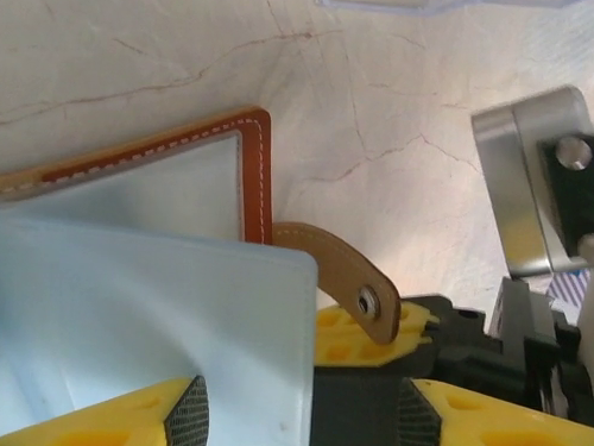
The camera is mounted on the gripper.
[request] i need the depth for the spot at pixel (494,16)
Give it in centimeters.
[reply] 19.8 centimeters
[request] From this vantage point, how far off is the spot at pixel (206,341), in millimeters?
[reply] 87 millimeters
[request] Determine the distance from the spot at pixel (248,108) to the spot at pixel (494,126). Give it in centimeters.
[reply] 6.1 centimeters
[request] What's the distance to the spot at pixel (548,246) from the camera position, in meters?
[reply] 0.100 meters
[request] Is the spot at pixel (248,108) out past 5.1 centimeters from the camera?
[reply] yes
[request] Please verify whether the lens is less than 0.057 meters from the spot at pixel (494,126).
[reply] no
